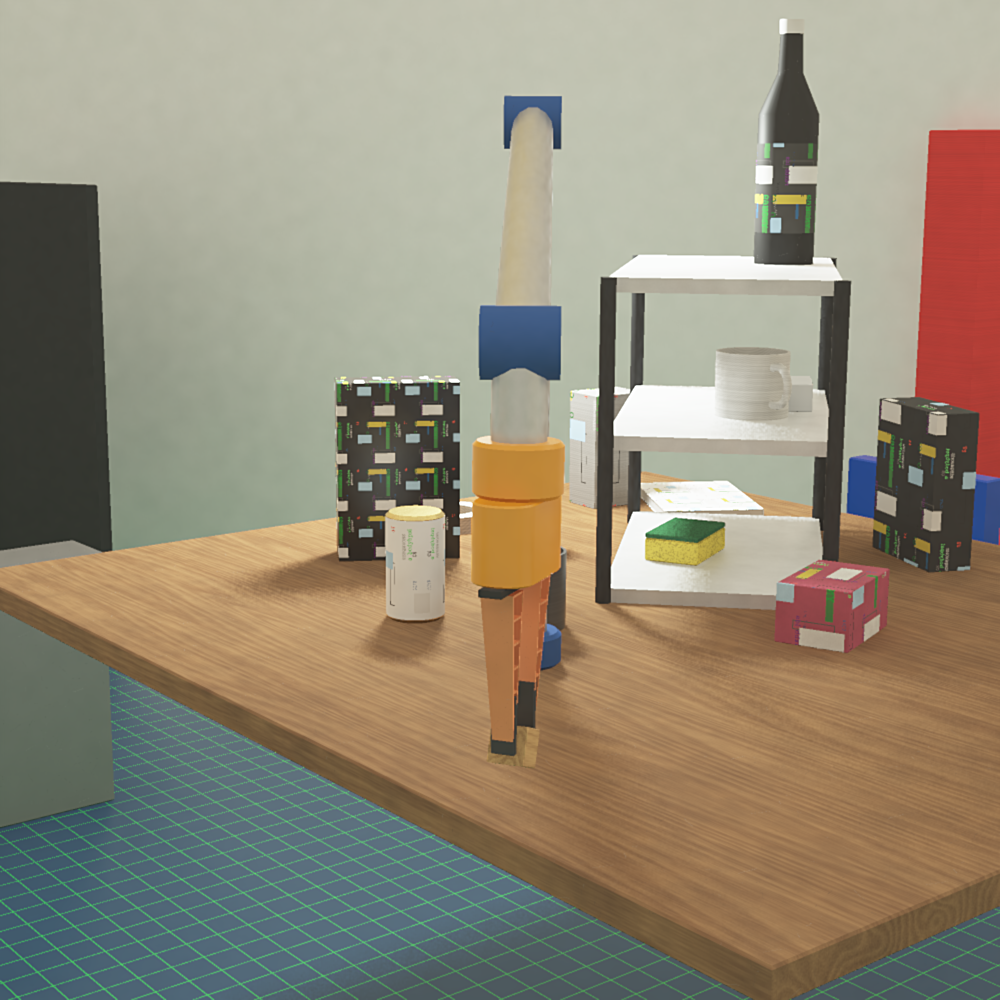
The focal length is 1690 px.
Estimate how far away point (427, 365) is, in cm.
532.5
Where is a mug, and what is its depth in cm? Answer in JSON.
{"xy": [752, 383], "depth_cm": 204.6}
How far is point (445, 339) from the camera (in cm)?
530.6
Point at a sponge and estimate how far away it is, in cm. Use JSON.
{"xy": [684, 541], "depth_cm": 208.4}
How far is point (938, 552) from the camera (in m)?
2.127
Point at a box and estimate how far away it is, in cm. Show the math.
Location: (925, 483)
Opposite edges: (919, 567), (929, 400)
Size in the image = sqrt((929 - 919)**2 + (567 - 400)**2) = 167 px
Actual size ~ 21.4 cm
Depth = focal length * actual size / size in the image = 1690 * 21.4 / 167 = 216.6 cm
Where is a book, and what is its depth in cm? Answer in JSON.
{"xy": [698, 498], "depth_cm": 250.6}
